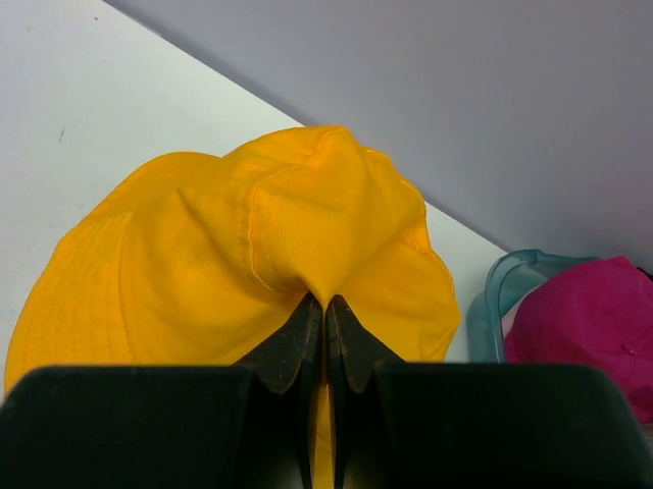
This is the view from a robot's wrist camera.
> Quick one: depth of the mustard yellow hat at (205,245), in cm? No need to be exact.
16
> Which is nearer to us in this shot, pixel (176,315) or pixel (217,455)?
pixel (217,455)
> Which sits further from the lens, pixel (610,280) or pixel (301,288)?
pixel (610,280)
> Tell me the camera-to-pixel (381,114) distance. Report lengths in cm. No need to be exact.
48
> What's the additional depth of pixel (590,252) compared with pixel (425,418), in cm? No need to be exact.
47
